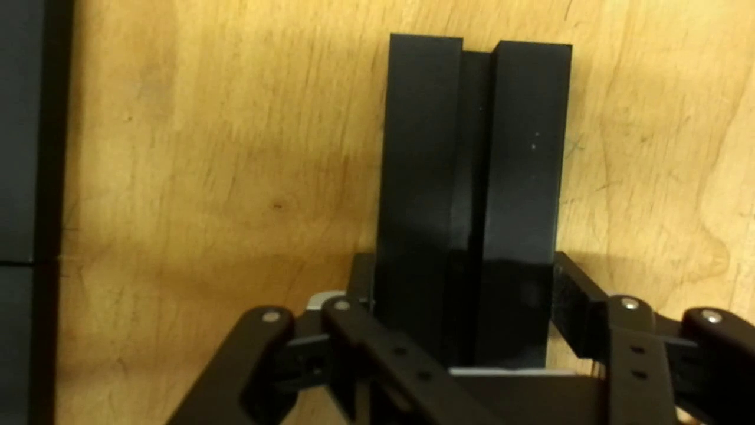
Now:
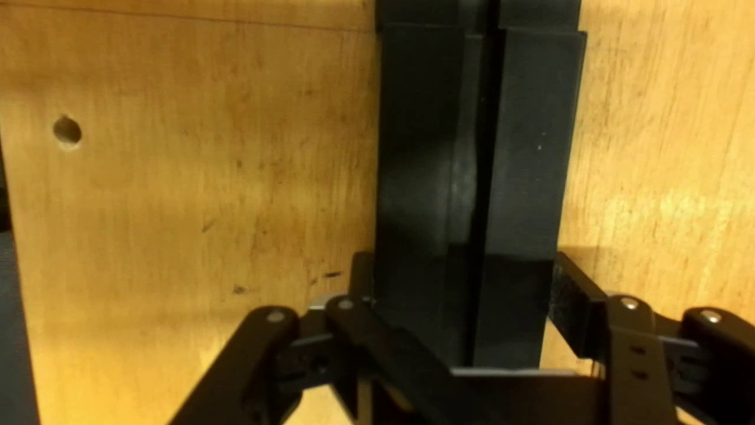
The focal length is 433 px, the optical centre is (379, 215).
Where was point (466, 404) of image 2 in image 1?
on the gripper
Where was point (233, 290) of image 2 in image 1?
out of view
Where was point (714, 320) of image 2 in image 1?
on the gripper
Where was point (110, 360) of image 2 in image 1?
out of view
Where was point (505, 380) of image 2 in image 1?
on the gripper
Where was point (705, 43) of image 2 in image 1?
out of view
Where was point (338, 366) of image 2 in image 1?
on the gripper
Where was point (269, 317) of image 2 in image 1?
on the gripper
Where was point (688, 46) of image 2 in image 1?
out of view
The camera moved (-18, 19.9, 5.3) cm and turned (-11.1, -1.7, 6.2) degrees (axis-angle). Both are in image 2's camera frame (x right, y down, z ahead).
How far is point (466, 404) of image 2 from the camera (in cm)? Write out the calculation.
In image 1: it moves with the camera, so can't triangulate
Depth by eye ≈ 7.4 cm
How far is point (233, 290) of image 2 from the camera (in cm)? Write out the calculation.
In image 1: out of view, so can't triangulate
Depth by eye ≈ 16.9 cm
